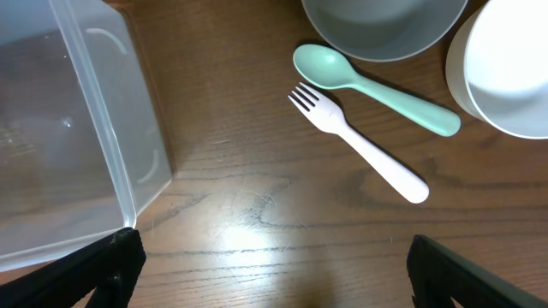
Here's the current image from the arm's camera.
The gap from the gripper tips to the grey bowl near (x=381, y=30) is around twenty-two centimetres.
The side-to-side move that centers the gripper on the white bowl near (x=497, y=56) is nineteen centimetres right.
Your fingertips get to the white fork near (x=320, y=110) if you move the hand four centimetres right, zero centimetres up and seventeen centimetres forward.
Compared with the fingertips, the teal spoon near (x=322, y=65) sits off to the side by four centimetres right.
